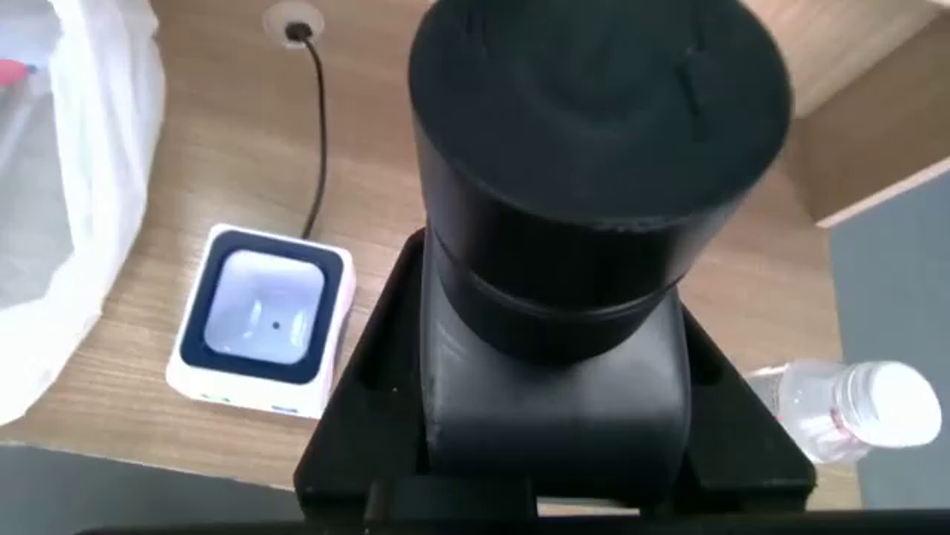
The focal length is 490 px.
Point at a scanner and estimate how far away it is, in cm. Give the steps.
Position in the image: (260, 309)
Opposite edges: (242, 406), (282, 237)
Size in pixels = √((282 - 242)² + (406 - 237)²) = 174 px
Actual size ≈ 11.8 cm
Depth = focal length · actual size / size in pixels = 490 · 11.8 / 174 = 33.2 cm
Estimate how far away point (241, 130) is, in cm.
42.2
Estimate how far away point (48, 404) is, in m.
0.320
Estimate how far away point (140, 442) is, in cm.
32.5
